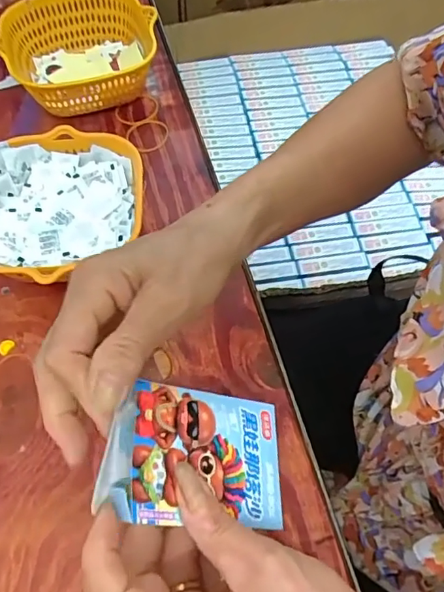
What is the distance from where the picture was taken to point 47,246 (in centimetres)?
39.2

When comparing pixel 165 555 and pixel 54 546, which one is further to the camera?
pixel 54 546

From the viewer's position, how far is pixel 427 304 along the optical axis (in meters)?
0.273

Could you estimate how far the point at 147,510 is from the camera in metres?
0.223

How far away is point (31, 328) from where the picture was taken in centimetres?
40.7

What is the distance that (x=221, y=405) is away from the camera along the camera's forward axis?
27.2 centimetres

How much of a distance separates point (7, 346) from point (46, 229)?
99mm

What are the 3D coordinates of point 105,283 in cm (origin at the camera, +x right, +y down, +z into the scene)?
(-5.5, -0.6, 23.1)

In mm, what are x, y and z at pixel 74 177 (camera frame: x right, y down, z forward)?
(-130, -104, 427)

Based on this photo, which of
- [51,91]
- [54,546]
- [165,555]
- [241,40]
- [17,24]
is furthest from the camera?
[241,40]

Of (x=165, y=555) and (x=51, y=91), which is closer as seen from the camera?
(x=165, y=555)

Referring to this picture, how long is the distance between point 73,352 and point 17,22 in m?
0.446

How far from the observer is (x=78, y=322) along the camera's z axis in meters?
0.229

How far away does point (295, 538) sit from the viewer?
346 mm

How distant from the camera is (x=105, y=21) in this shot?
540 mm

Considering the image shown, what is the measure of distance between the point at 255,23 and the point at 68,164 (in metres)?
0.504

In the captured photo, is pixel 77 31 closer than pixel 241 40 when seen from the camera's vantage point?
Yes

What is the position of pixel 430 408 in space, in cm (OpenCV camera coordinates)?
(10.9, 5.8, 26.5)

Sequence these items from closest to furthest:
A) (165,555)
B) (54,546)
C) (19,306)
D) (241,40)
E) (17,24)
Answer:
(165,555) < (54,546) < (19,306) < (17,24) < (241,40)

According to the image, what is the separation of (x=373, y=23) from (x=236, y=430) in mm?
805

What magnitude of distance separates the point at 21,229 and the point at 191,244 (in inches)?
8.39

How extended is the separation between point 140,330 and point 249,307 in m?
0.201

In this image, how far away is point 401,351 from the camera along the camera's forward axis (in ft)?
0.923
